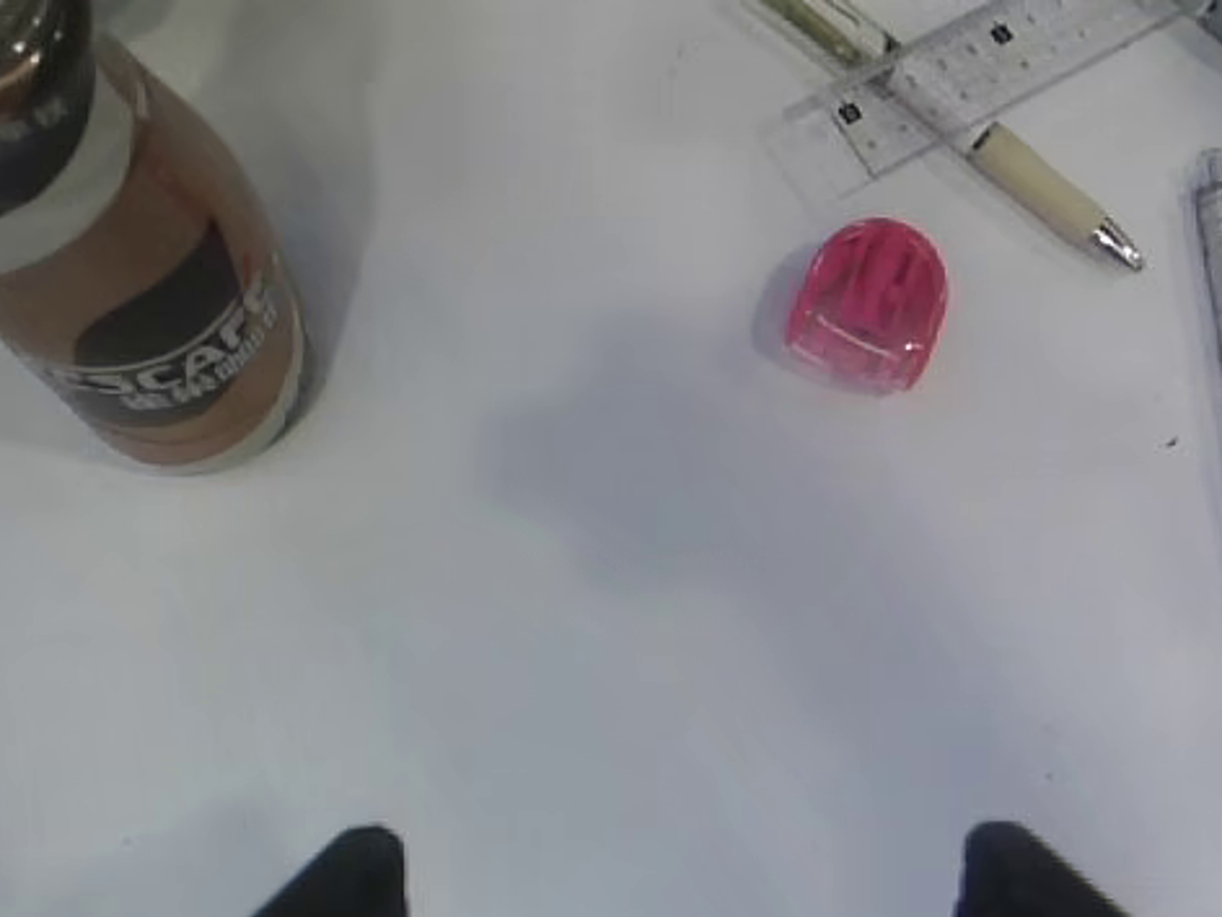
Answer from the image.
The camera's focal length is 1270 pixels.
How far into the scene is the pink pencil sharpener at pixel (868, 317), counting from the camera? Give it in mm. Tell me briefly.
321 millimetres, roughly.
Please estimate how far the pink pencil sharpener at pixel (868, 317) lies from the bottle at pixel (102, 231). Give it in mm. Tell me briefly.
Estimated: 179 millimetres.
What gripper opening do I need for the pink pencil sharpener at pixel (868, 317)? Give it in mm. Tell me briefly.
Somewhere near 35 millimetres.
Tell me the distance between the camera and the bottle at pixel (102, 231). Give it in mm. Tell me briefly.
Roughly 219 millimetres from the viewpoint.
